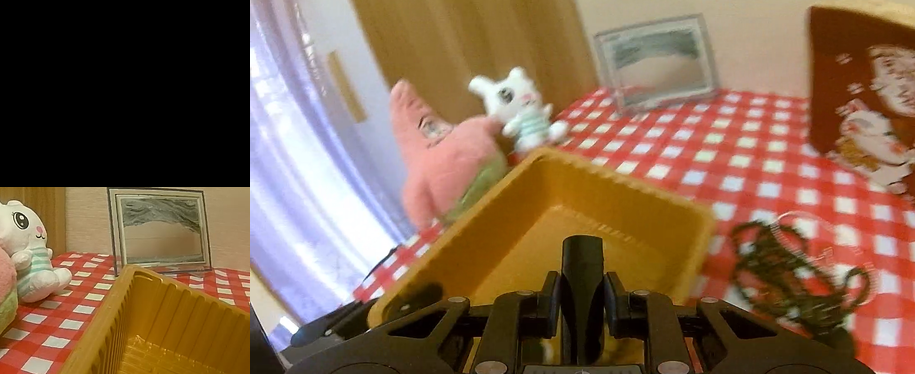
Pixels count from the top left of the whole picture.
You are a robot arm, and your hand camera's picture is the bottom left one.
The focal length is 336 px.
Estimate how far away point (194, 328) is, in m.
0.323
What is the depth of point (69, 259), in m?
0.769
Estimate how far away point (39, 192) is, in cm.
67.5
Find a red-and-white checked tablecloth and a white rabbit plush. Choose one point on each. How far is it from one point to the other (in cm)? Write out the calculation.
Red-and-white checked tablecloth: at (41, 341), depth ≈ 41.7 cm
White rabbit plush: at (28, 247), depth ≈ 49.3 cm
Gap across the image ≈ 13.7 cm
Depth gap = 49.3 - 41.7 = 7.6 cm
Total distance = sqrt(gap across the image^2 + depth gap^2) = sqrt(13.7^2 + 7.6^2) = 15.7 cm
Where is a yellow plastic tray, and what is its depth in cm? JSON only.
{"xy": [199, 319], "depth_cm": 32.0}
